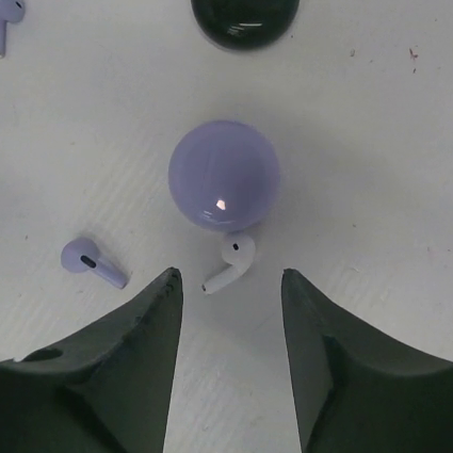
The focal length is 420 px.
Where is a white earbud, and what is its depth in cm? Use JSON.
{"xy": [235, 264], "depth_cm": 19.2}
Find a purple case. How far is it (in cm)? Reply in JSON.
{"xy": [225, 176], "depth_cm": 17.7}
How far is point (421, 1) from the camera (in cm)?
19.2
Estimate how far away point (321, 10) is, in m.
0.195
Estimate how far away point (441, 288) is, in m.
0.188
